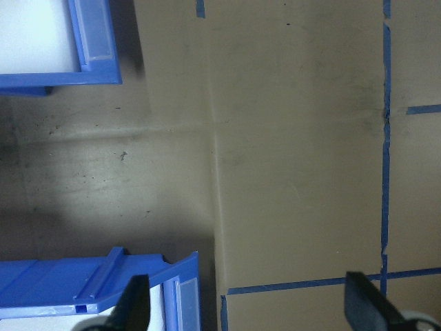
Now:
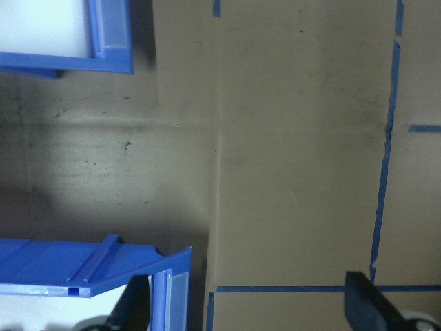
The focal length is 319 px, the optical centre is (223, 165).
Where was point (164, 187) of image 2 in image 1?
[161, 195]
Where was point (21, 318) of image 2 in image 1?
out of view
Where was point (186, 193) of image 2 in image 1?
[184, 197]
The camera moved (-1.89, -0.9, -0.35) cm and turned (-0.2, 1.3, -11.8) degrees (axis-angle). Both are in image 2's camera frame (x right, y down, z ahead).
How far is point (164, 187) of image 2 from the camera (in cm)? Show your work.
In image 1: (161, 195)
Lens distortion: small
With the camera's turn undone = (161, 195) rotated by (0.2, -1.3, 11.8) degrees = (149, 180)
Disparity in x = 149 - 164 = -15 px
Pixels from centre = 149 - 223 = -74 px
Depth = (focal length × move right - pixels from centre × move ahead) / disparity = (319 × (-1.89) - (-74) × (-0.35)) / (-15) = (-602.91 - 25.9) / (-15) = -628.81 / (-15) = 41.9 cm
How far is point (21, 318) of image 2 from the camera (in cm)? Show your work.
In image 1: out of view, so can't triangulate
Depth ≈ 44.8 cm
